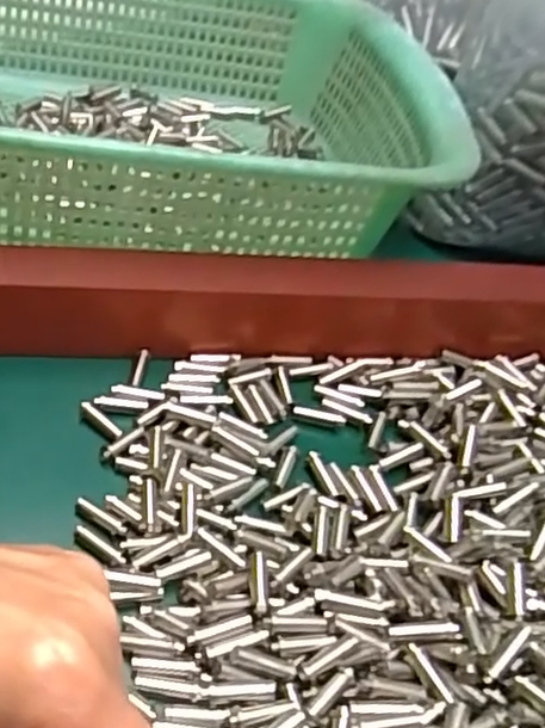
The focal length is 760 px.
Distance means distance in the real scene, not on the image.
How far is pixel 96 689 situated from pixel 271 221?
22.8cm

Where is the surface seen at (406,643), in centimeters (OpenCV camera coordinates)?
(4.0, 8.8, 24.1)

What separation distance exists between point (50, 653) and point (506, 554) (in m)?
0.177

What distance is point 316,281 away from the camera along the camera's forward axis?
0.324m

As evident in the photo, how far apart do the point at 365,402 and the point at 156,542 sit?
0.387ft

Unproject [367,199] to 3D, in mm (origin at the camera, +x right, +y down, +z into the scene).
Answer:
(36, -66, 336)

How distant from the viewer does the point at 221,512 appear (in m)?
0.269

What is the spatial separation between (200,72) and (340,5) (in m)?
0.086

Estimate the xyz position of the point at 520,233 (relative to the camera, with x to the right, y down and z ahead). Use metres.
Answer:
(0.119, -0.062, 0.419)

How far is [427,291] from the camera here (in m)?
0.339

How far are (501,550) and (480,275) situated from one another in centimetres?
13.1

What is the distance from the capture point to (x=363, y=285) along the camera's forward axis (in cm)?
33.0

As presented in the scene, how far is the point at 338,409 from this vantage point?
32.4 centimetres

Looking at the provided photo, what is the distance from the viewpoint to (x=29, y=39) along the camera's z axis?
1.465ft

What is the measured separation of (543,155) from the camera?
38.7 centimetres

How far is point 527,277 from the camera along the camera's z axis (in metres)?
0.367

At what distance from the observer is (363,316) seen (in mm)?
352

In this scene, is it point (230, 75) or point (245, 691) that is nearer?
point (245, 691)

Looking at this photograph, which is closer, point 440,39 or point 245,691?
point 245,691

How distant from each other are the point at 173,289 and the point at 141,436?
61 mm
